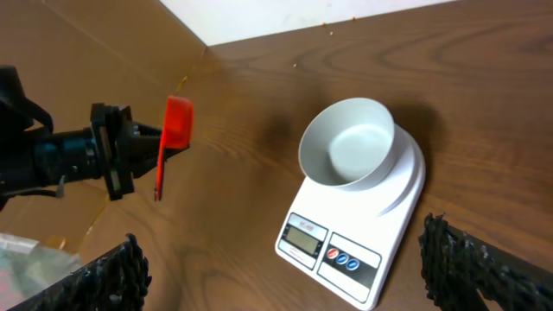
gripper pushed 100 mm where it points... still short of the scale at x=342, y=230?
Yes.
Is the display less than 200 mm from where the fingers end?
No.
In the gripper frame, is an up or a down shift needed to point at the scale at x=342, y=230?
Down.
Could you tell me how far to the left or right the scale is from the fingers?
Right: 83 mm.
